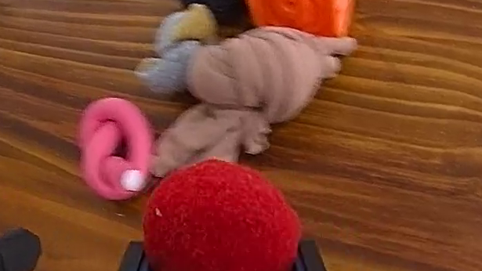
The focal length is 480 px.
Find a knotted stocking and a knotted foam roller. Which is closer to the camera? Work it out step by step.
Knotted stocking: at (253, 84), depth ≈ 22.3 cm
Knotted foam roller: at (116, 159), depth ≈ 25.0 cm
Depths: 22.3 < 25.0
Answer: knotted stocking
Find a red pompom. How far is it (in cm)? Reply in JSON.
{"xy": [222, 253], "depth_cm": 10.3}
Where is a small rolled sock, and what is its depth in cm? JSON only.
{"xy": [171, 57], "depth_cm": 25.1}
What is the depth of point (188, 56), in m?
0.248
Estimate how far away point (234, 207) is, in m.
0.104
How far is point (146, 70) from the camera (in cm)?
25.6
